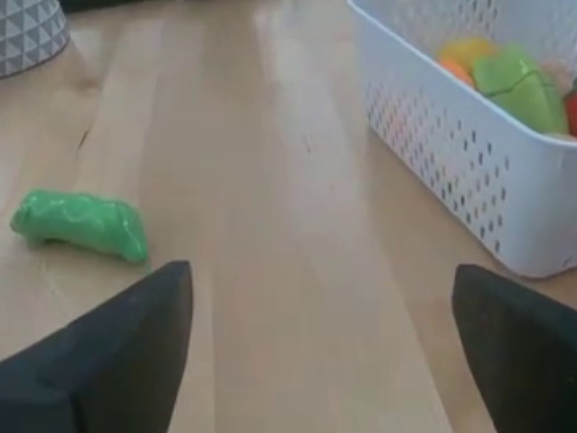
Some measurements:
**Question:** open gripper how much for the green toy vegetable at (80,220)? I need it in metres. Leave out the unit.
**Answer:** 0.029

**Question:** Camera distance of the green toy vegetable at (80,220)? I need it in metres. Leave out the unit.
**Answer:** 0.288

